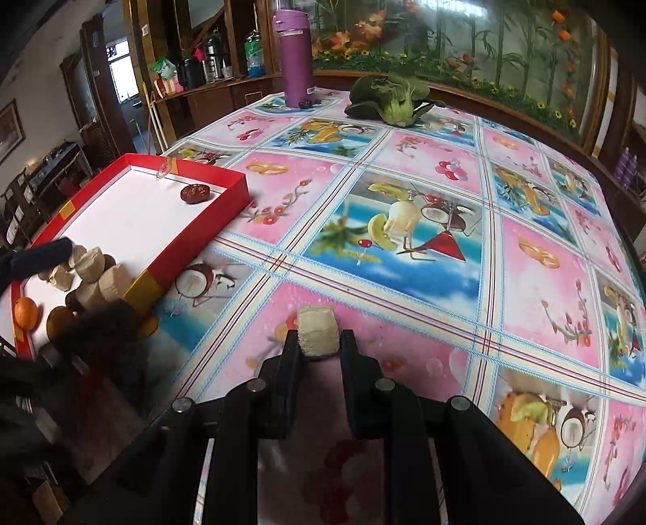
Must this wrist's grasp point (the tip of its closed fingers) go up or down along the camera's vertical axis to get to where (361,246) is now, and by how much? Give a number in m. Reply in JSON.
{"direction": "up", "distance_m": 0.055}

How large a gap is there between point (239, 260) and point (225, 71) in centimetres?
168.0

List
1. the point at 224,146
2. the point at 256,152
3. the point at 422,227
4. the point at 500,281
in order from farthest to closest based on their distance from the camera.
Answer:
the point at 224,146 → the point at 256,152 → the point at 422,227 → the point at 500,281

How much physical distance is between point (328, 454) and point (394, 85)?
0.412 meters

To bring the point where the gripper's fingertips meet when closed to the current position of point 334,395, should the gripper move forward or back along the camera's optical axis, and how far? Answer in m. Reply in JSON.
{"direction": "back", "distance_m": 0.019}

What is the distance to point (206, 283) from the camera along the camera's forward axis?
15.5cm

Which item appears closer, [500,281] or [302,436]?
[302,436]

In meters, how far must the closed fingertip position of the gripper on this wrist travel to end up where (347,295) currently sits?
0.032

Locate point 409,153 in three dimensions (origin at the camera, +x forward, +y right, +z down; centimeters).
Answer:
(26.0, 10.7, -14.4)

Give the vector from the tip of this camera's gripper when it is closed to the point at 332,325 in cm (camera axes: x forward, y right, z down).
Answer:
(-1.9, 0.5, -1.3)

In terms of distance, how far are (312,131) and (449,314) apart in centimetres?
30.0

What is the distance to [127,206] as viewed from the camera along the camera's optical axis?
0.213 m

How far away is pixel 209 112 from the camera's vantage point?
47.40 inches

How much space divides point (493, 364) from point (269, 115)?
0.481 m

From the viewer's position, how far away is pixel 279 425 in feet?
0.215

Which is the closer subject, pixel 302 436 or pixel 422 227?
pixel 302 436

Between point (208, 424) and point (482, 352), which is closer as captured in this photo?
point (208, 424)

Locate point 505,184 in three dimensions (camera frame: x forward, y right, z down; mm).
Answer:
(226, 224, -107)

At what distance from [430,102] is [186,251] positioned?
406 mm

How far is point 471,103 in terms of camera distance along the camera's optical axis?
30.25 inches

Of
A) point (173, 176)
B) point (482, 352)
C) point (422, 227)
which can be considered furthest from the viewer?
point (173, 176)

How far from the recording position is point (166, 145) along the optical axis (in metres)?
1.558

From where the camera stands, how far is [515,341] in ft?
0.384

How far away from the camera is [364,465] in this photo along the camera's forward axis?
8.7 centimetres

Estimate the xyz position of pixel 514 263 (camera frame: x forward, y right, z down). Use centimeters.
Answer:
(15.4, 15.6, -0.8)

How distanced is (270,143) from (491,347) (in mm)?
322

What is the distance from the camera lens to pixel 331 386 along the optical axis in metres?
0.113
